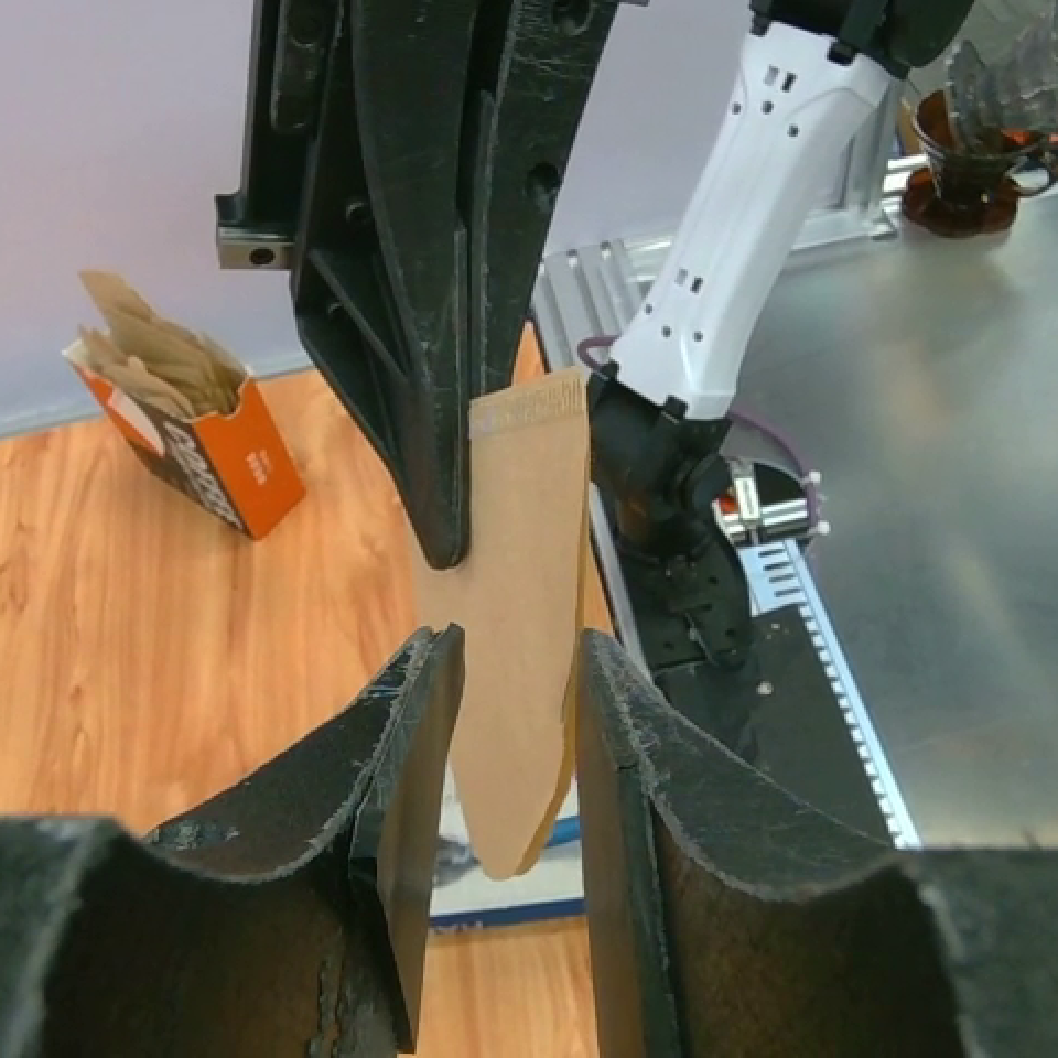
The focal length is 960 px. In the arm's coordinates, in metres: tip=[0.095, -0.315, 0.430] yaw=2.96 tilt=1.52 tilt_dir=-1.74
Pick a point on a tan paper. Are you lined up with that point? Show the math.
Tan paper: pixel (510, 596)
Going straight down, the gripper lands at: (544, 751)
Error right in the image ≈ -0.004 m
Error up in the image ≈ 0.029 m
Image right, in the arm's axes = (cos(yaw), sin(yaw)) = (cos(2.96), sin(2.96)) = (-0.984, 0.181)
Image up, in the arm's axes = (-sin(yaw), cos(yaw)) = (-0.181, -0.984)
Move = error right · image right + error up · image up = -0.004 · (-0.984, 0.181) + 0.029 · (-0.181, -0.984) = (-0.001, -0.029) m
Goal = tip + move = (0.095, -0.315) + (-0.001, -0.029) = (0.094, -0.344) m
Length of the move = √((-0.001)² + (-0.029)²) = 0.029 m
Lined up (within 0.02 m)? 0.029 ≥ 0.02, so no
